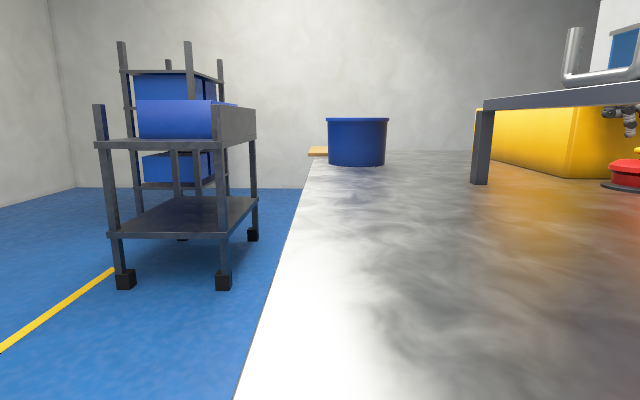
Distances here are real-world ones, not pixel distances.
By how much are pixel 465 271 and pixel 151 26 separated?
17.927 ft

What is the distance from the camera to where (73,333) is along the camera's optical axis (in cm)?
164.9

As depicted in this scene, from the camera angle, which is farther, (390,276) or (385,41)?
(385,41)

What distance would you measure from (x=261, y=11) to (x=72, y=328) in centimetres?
422.0

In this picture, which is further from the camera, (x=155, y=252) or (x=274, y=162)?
(x=274, y=162)

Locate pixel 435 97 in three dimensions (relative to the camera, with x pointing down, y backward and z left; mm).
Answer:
(-1382, -4771, -1557)

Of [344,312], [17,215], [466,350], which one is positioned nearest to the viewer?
[466,350]

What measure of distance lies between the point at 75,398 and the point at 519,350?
159.0 cm

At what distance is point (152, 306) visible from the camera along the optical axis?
1887 mm

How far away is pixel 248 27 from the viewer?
462.0 centimetres

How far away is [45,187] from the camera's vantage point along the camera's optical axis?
4588 mm

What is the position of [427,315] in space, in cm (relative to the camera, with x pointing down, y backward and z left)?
(7.0, -21.5, -6.5)

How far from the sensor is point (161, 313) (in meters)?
1.820

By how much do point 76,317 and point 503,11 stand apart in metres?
5.407

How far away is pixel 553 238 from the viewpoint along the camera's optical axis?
0.355 metres

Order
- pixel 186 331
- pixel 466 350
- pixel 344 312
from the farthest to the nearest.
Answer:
pixel 186 331, pixel 344 312, pixel 466 350

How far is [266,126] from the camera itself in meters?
4.899

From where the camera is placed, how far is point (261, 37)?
4.645m

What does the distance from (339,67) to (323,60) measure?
231 mm

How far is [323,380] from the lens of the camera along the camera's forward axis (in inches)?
6.36

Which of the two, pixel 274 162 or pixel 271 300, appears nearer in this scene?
pixel 271 300

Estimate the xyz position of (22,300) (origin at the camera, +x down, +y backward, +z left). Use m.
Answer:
(0.553, -1.947, 1.636)

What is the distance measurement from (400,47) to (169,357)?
4.458 m
